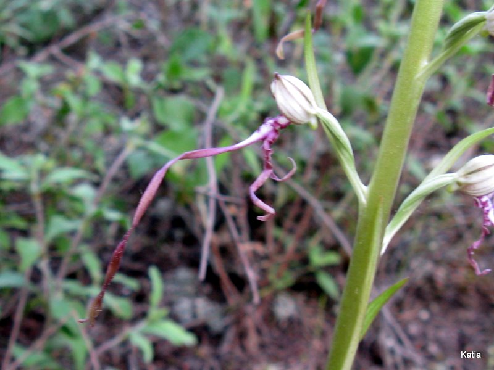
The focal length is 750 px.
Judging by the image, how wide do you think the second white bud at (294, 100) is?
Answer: 0.3 inches.
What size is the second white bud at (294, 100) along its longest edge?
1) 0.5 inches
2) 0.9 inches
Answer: 1)
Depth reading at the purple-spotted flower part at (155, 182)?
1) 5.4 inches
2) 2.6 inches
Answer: 1)
